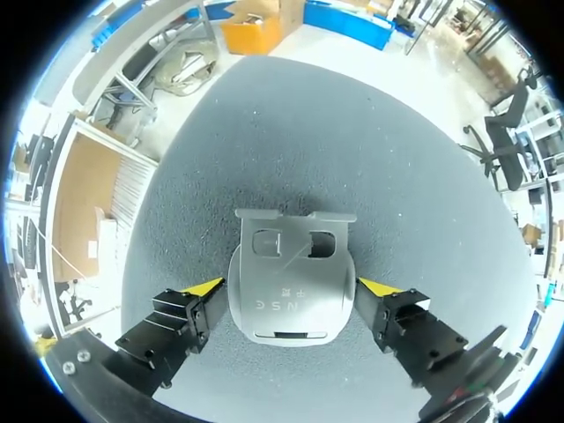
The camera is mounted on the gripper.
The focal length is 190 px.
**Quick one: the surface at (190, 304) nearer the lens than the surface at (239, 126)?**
Yes.

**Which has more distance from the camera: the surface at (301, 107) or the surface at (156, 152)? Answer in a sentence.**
The surface at (156, 152) is the more distant one.

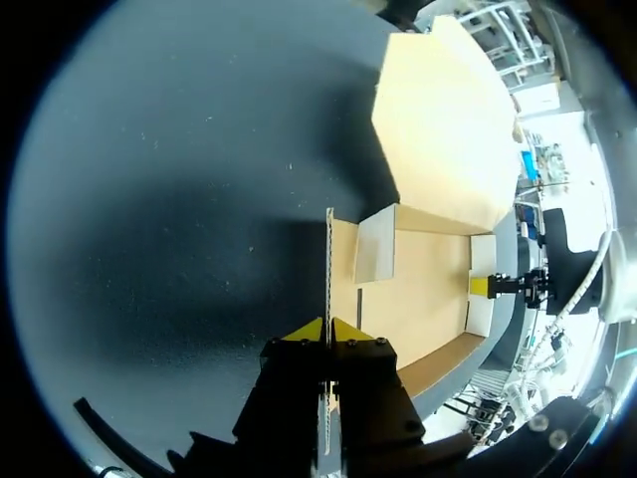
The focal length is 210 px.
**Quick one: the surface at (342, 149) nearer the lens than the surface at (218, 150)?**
No.

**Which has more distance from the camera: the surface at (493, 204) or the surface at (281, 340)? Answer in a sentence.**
The surface at (493, 204) is the more distant one.

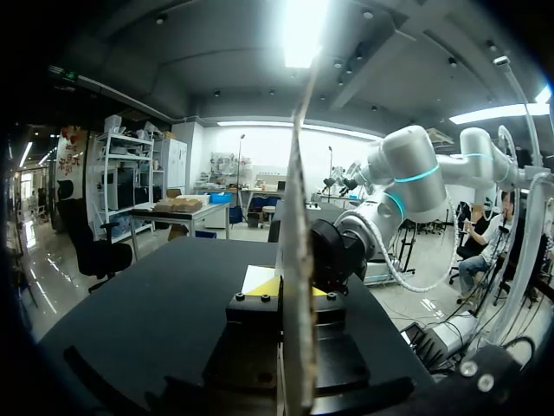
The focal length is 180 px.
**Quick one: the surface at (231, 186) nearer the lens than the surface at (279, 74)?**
No.

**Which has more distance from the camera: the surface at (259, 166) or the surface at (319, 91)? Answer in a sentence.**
The surface at (259, 166) is the more distant one.

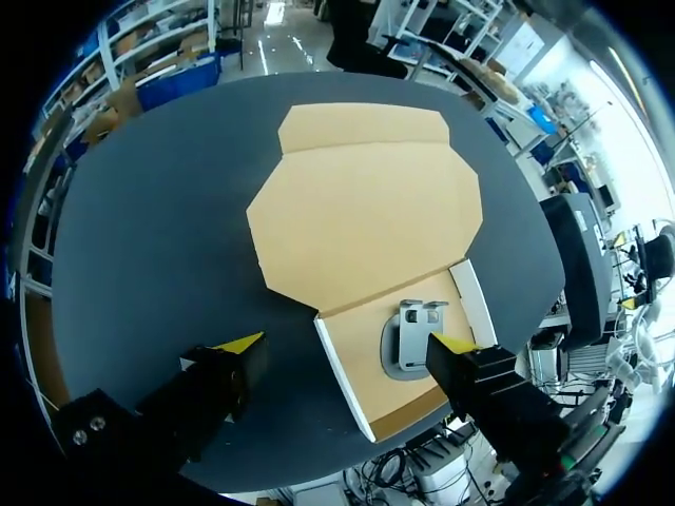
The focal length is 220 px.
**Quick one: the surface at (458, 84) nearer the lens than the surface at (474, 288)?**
No.

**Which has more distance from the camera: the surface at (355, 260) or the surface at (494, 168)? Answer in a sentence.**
The surface at (494, 168) is the more distant one.

